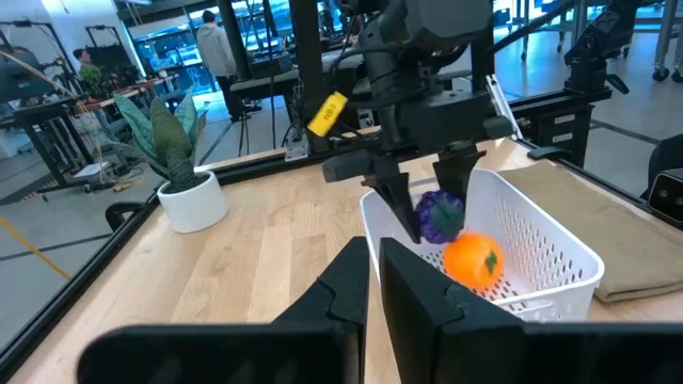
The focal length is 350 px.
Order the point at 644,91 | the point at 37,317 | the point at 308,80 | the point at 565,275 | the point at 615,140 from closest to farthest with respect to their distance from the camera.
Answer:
the point at 565,275, the point at 37,317, the point at 308,80, the point at 615,140, the point at 644,91

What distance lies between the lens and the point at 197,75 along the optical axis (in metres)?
4.240

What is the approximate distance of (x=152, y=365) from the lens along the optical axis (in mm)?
36

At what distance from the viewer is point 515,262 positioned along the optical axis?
336 millimetres

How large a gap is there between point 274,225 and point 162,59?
14.804 feet

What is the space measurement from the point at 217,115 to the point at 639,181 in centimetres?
431.3

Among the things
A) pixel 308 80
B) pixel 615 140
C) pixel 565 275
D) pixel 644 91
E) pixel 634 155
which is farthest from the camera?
pixel 644 91

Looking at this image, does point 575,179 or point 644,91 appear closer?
point 575,179

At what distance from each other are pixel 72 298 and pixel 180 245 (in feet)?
0.490

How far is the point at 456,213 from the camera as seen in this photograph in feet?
1.025

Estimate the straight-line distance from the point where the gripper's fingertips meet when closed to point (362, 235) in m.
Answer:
0.364

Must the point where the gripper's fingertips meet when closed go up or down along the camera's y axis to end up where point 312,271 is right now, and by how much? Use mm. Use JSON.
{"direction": "down", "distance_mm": 74}

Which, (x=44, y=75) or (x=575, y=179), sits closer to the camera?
(x=575, y=179)

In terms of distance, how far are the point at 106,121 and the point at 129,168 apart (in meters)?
0.525

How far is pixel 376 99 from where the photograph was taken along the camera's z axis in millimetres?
314

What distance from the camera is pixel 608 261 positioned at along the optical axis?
32.2 cm

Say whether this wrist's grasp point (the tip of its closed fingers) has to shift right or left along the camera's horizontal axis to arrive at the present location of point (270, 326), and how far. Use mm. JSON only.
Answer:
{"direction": "left", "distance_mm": 18}

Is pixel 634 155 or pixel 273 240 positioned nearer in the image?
pixel 273 240

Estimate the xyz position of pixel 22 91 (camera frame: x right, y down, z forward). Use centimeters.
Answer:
(-322.5, -104.8, 343.9)

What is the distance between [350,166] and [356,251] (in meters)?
0.202

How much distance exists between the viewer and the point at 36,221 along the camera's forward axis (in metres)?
3.224

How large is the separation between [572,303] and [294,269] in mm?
299

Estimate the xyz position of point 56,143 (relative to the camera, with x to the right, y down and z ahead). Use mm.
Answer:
(-2998, -542, 3557)

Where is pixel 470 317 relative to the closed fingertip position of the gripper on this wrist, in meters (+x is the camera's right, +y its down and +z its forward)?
(0.012, 0.002, -0.050)

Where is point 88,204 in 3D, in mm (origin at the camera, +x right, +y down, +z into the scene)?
(-2520, 86, 3367)

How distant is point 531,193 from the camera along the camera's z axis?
0.446 metres

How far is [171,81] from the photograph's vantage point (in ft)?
13.786
